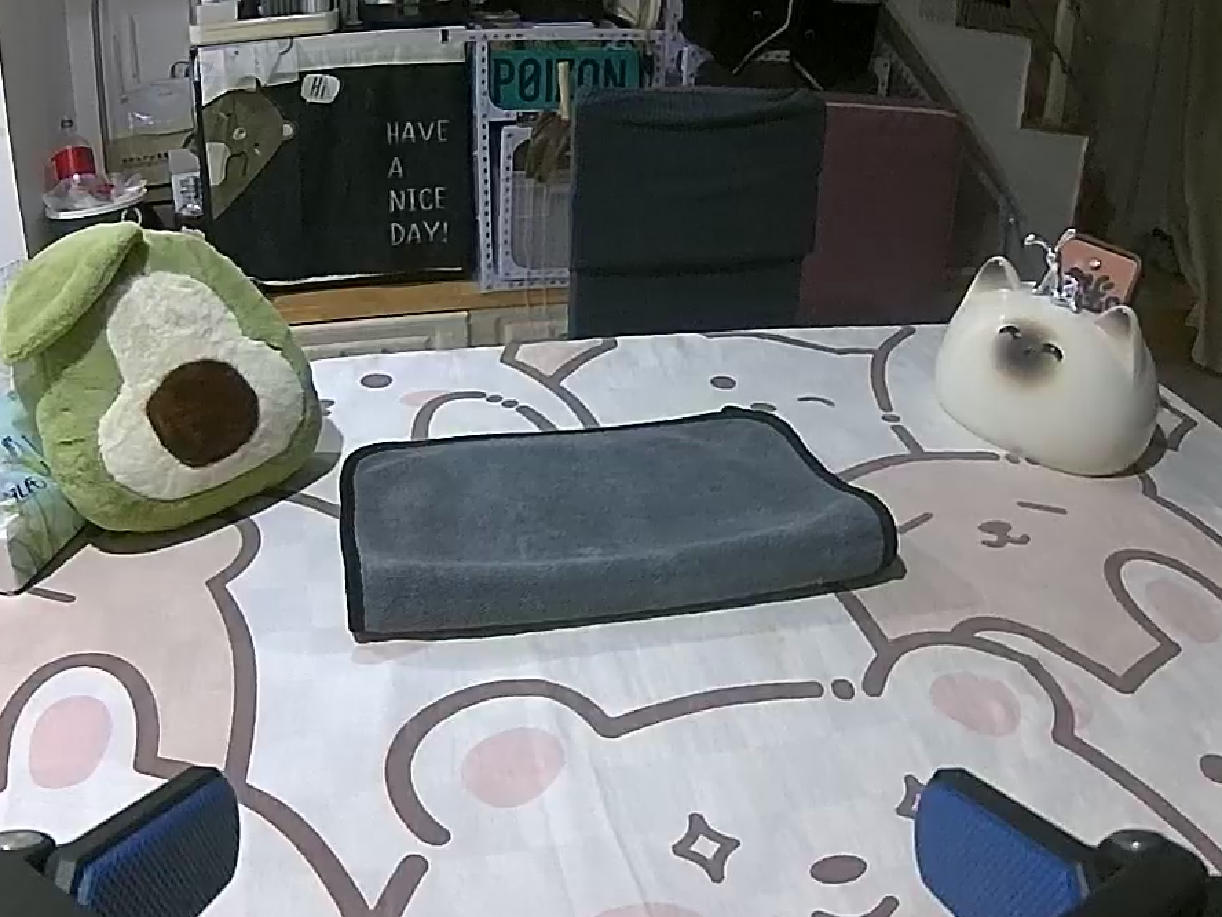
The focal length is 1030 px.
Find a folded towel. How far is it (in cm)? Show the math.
Location: (606, 522)
Edge pixels: (342, 549), (874, 495)
Apparent span = sqrt((874 - 342)**2 + (549 - 495)**2) = 535 px
Actual span ~ 29.7 cm
Depth = focal length * actual span / apparent span = 1030 * 29.7 / 535 = 57.2 cm
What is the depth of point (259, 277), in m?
2.258
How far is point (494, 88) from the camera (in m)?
2.063
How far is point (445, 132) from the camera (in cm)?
214.5
